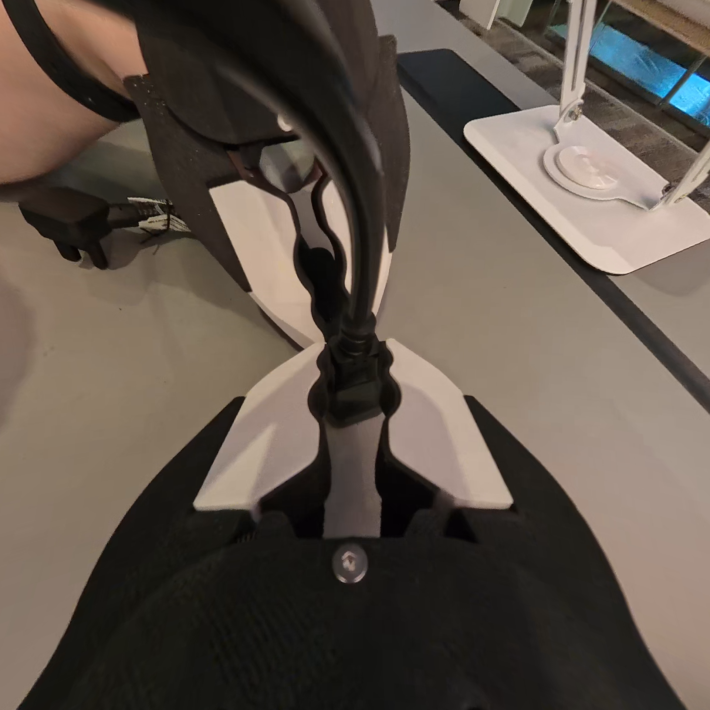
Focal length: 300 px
Does the point at (692, 368) or the black plug at (73, 226) sit farther from the camera?
Answer:
point at (692, 368)
Has the point at (28, 333) got more than 120 millimeters of space between it and the camera? True or false?
Answer:
True
Which of these two is further from the camera: the point at (313, 476), the point at (73, 307)?
Answer:
point at (73, 307)
For this image, determine the depth of the point at (22, 604). I need it in mm. Number only.
Answer:
131
From the point at (73, 297), how far is the point at (313, 476), in mm? Number only.
Answer:
228
What depth does the camera see the point at (73, 297) at, in mm? Number only.
Answer:
198
The point at (326, 343) is how far from the camera, in mm? Number only.
Answer:
122
